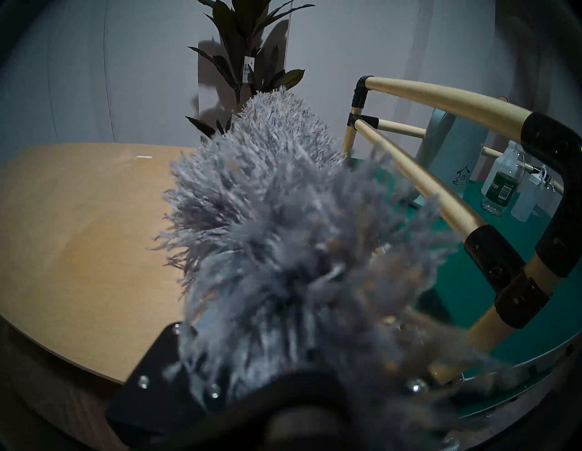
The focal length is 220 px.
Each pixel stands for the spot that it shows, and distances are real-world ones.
distance between point (475, 300) and point (170, 102): 181 cm
more distant: point (130, 209) or point (475, 300): point (130, 209)
point (158, 79) depth (from camera): 131 cm
estimated depth of point (84, 322): 19 cm
